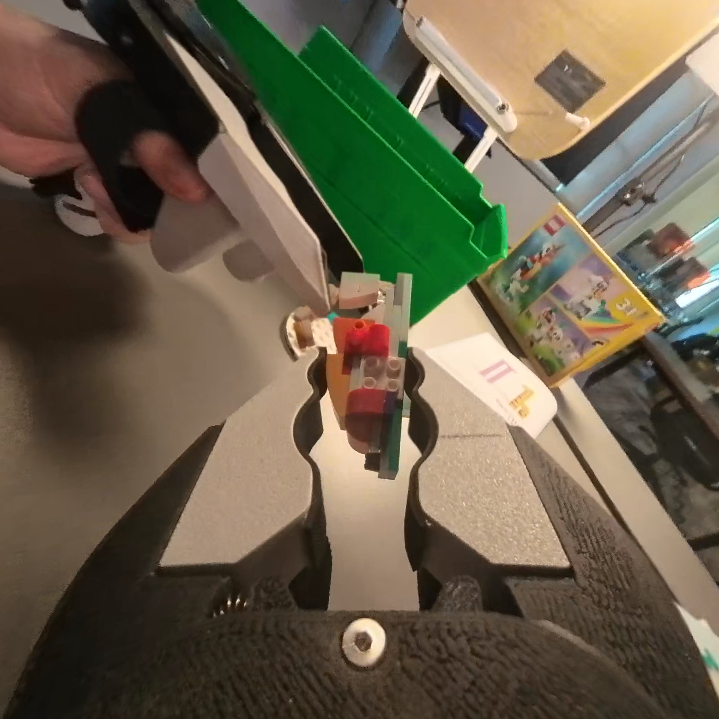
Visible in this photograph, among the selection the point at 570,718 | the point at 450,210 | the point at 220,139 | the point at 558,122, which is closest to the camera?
the point at 570,718

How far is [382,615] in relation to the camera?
0.166 ft

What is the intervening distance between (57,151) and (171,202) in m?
0.067

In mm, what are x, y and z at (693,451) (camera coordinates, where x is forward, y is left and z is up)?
(2214, -2070, -585)

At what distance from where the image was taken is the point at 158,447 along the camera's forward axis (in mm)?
157

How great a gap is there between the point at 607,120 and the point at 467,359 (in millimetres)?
2077

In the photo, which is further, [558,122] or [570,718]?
[558,122]

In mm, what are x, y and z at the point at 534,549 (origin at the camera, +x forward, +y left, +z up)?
(63, -31, -34)

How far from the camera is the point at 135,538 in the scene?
67 mm

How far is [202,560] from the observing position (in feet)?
0.205

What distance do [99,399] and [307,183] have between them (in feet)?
0.435

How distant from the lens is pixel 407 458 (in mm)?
243

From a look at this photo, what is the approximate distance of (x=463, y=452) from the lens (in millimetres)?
84

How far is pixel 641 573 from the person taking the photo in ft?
0.191

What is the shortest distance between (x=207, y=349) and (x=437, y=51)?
0.531 m

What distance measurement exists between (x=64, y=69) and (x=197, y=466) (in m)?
0.154

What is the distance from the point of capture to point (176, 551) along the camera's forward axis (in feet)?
0.211

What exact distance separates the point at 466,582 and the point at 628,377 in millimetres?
4884

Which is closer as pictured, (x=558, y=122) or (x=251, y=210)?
(x=251, y=210)

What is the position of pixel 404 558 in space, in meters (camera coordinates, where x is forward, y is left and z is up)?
(0.192, -0.025, -0.109)

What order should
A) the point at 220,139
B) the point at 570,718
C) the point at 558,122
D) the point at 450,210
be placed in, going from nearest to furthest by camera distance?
the point at 570,718 → the point at 220,139 → the point at 450,210 → the point at 558,122

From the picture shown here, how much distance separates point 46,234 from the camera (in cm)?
19.1
